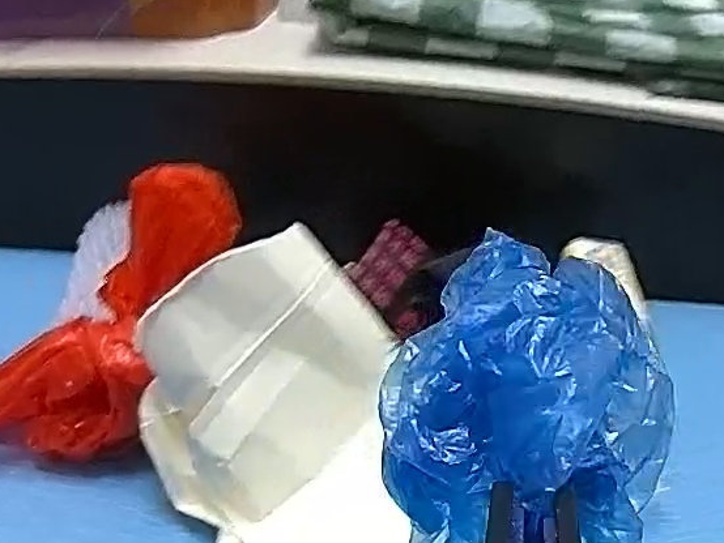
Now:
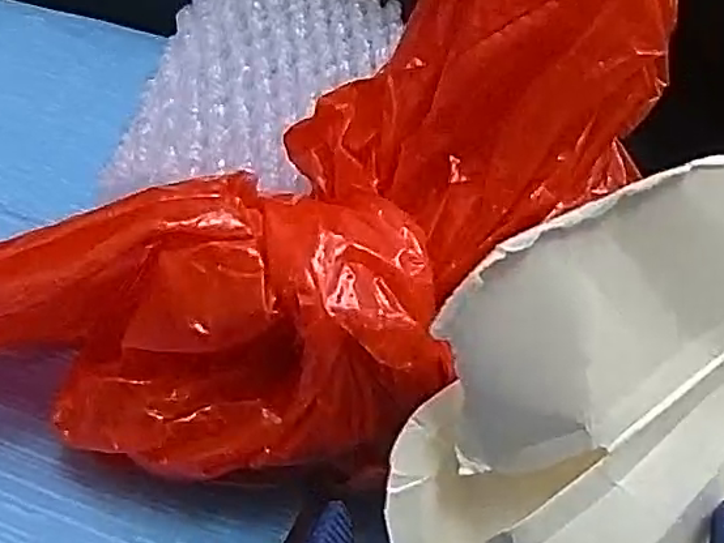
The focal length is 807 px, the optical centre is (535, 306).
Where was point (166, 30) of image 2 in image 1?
[73, 248]
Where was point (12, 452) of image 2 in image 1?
[16, 464]
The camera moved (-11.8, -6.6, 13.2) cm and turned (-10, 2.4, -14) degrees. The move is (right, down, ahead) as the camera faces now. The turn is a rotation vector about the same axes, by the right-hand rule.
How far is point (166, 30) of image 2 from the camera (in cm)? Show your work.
Match in image 1: (73, 248)
Lens distortion: too large to triangulate
Estimated depth: about 20.4 cm
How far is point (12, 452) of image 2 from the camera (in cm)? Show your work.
Match in image 1: (16, 464)
Lens distortion: too large to triangulate
Estimated depth: about 11.9 cm
